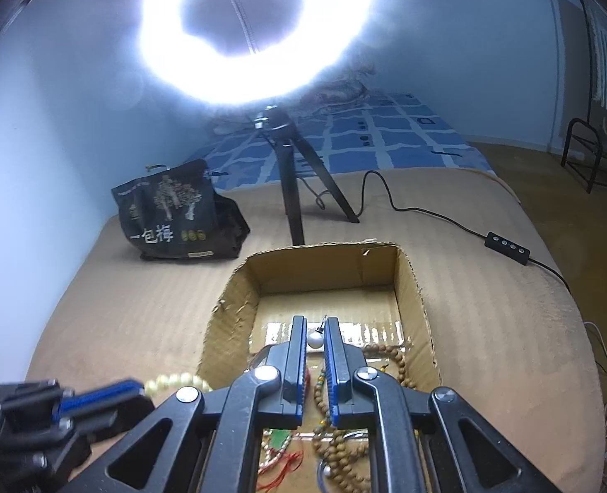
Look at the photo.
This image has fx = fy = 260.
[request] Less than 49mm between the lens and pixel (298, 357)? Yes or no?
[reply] no
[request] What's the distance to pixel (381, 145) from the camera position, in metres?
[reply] 0.605
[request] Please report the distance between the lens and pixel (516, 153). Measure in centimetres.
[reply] 113.7
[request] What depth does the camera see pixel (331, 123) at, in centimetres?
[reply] 82.6
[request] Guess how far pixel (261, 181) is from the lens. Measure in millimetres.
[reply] 570
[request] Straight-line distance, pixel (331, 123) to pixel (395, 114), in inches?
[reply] 10.2
